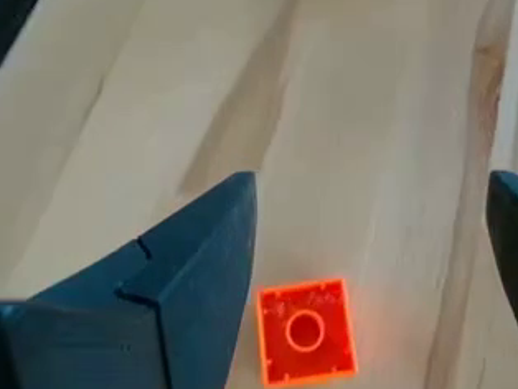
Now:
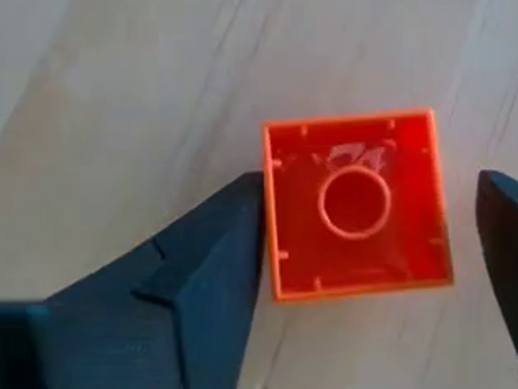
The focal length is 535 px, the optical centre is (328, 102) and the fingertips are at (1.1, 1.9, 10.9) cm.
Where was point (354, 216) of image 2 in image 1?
[305, 338]
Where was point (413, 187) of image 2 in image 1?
[335, 321]
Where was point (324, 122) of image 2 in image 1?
[288, 288]
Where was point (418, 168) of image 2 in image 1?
[337, 311]
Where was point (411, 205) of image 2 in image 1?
[334, 331]
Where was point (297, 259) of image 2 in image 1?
[276, 364]
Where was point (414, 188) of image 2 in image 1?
[335, 322]
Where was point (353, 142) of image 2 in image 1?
[303, 298]
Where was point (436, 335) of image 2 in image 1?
out of view
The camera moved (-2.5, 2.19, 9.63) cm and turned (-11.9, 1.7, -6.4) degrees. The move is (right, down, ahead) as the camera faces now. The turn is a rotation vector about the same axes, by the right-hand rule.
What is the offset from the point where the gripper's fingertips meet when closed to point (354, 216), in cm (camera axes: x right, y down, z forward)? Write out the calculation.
In image 1: (305, 338)
Lens distortion: small
Without the rotation = (305, 338) rotated by (11.9, -1.7, 6.4) degrees = (272, 211)
Parallax in x = 272 - 354 = -82 px
Pixels from centre = 272 - 328 = -56 px
Depth = (focal length * move right - pixels from centre * move ahead) / parallax = (535 * (-2.5) - (-56) * 9.63) / (-82) = (-1337.5 - (-539.28)) / (-82) = -798.22 / (-82) = 9.7 cm
Right of the camera = (x - centre x) * depth / focal length = (354 - 328) * 9.7 / 535 = 0.5 cm
Down from the camera = (y - centre y) * depth / focal length = (216 - 102) * 9.7 / 535 = 2.1 cm
From the fingertips = (right, down, depth) - fingertips = (0.5, 2.1, 9.7) - (1.1, 1.9, 10.9) = (-0.6, 0.2, -1.2) cm
Between the fingers? yes
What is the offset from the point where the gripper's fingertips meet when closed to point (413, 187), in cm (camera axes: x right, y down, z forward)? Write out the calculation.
In image 1: (335, 321)
Lens distortion: small
Without the rotation = (335, 321) rotated by (11.9, -1.7, 6.4) degrees = (302, 199)
Parallax in x = 302 - 413 = -111 px
Pixels from centre = 302 - 328 = -26 px
Depth = (focal length * move right - pixels from centre * move ahead) / parallax = (535 * (-2.5) - (-26) * 9.63) / (-111) = (-1337.5 - (-250.38)) / (-111) = -1087.12 / (-111) = 9.8 cm
Right of the camera = (x - centre x) * depth / focal length = (413 - 328) * 9.8 / 535 = 1.6 cm
Down from the camera = (y - centre y) * depth / focal length = (187 - 102) * 9.8 / 535 = 1.6 cm
From the fingertips = (right, down, depth) - fingertips = (1.6, 1.6, 9.8) - (1.1, 1.9, 10.9) = (0.5, -0.3, -1.1) cm
Between the fingers? yes
